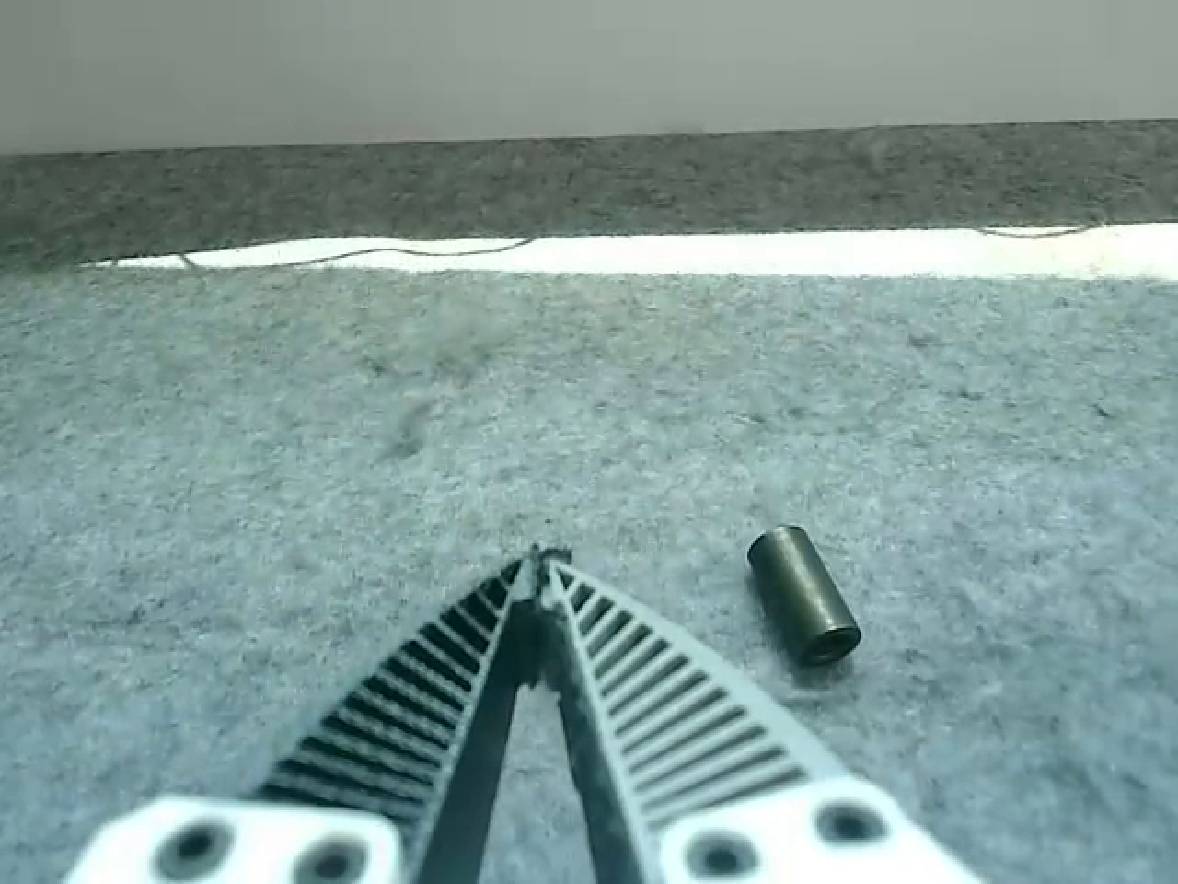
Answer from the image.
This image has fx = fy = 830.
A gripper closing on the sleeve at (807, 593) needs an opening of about 0.8 inches.
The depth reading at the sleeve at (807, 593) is 8.5 inches.
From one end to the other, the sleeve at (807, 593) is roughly 1.5 inches.
